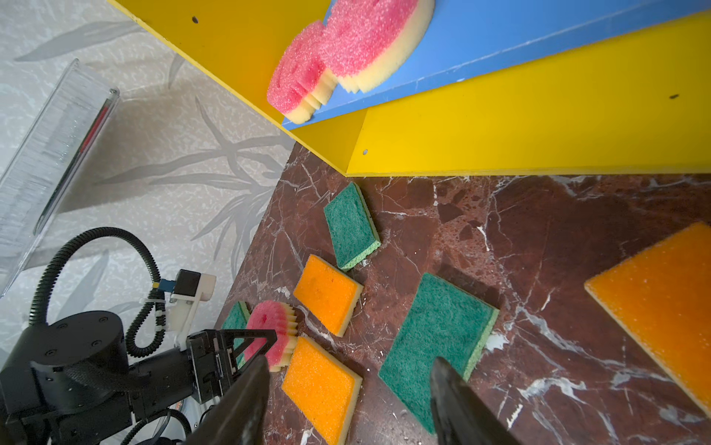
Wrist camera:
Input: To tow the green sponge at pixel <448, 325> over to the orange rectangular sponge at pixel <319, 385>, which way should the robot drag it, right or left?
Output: left
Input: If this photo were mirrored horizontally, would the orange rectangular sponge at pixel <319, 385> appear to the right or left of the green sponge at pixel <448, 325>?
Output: right
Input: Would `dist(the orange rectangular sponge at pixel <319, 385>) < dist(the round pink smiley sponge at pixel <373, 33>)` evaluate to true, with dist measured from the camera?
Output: no
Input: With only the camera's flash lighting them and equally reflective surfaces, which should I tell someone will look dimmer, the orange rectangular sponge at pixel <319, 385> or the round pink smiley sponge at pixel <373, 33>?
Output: the orange rectangular sponge
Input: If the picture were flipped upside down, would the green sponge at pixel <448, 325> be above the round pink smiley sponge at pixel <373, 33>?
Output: yes
